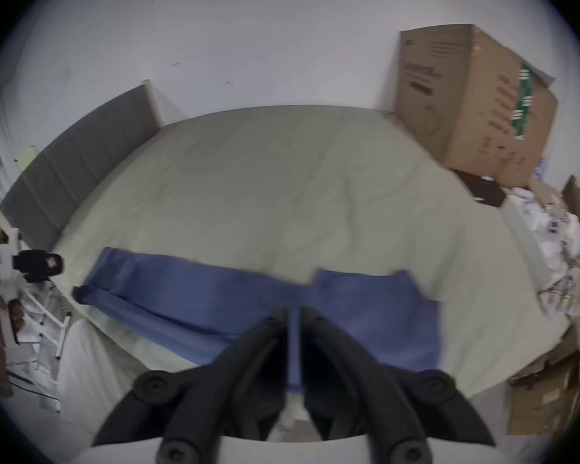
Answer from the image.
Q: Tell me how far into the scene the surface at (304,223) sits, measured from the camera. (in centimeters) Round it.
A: 35 cm.
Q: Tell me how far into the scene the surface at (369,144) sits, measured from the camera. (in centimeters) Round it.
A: 57 cm.
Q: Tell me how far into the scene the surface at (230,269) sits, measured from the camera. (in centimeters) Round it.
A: 30 cm.
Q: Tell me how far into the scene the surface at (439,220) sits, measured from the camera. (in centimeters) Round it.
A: 34 cm.
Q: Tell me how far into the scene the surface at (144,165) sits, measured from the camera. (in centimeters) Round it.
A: 62 cm.
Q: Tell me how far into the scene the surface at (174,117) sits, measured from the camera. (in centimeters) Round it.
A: 101 cm.
